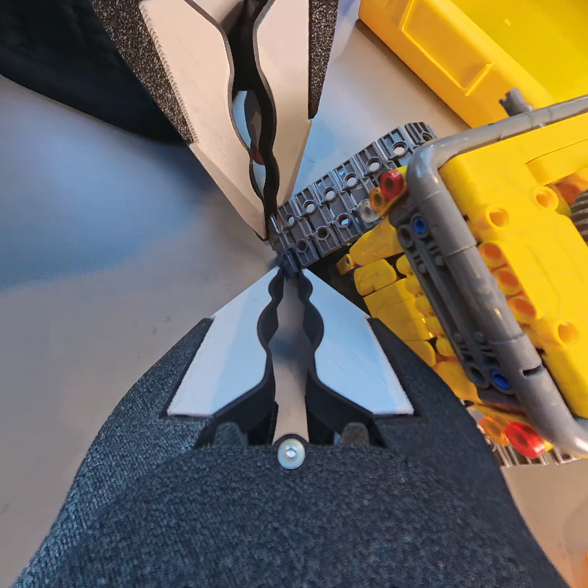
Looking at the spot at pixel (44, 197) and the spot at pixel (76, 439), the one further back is the spot at pixel (44, 197).
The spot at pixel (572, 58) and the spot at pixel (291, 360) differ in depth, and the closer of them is the spot at pixel (291, 360).
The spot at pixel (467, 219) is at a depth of 6 centimeters.
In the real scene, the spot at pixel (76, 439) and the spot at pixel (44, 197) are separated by 15 centimeters, point to point.
